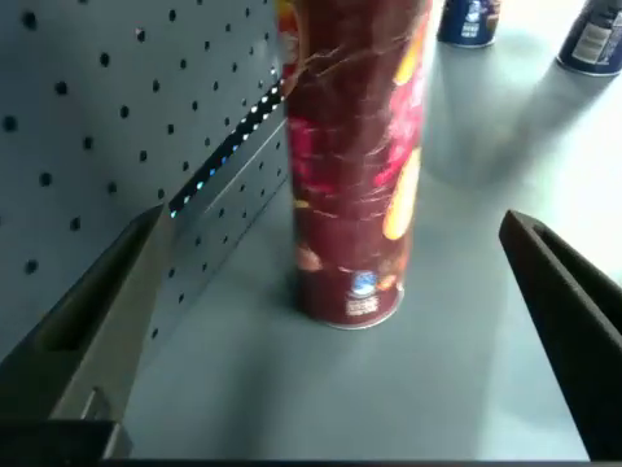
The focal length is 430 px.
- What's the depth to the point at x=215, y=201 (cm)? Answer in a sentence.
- Seen from the camera, the point at x=215, y=201 lies at a depth of 26.1 centimetres.
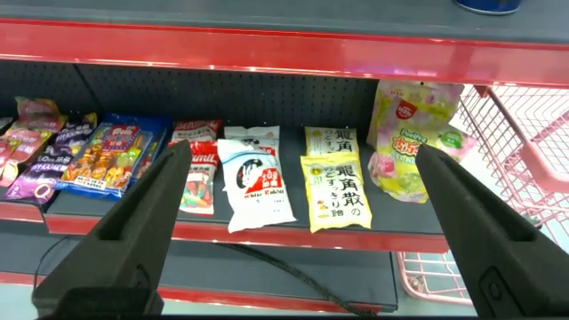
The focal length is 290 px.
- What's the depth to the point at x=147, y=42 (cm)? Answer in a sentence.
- Seen from the camera, the point at x=147, y=42 lies at a depth of 28.9 centimetres.
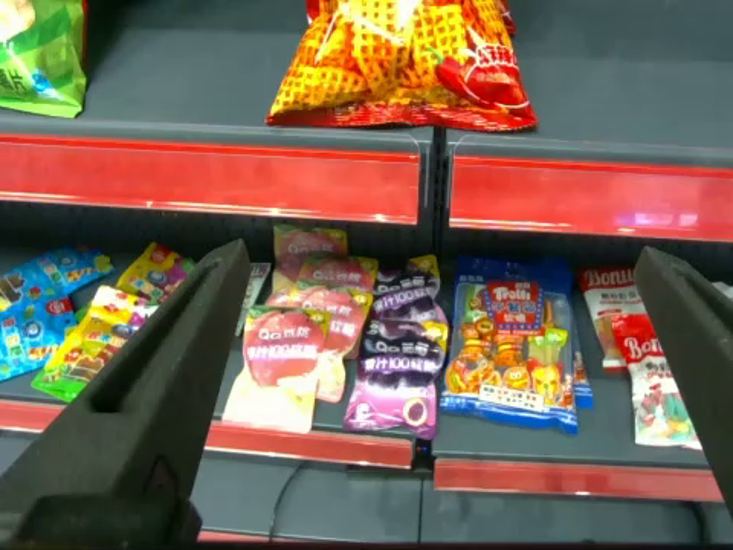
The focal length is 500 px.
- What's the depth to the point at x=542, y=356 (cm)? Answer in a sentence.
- Seen from the camera, the point at x=542, y=356 lies at a depth of 57.8 centimetres.
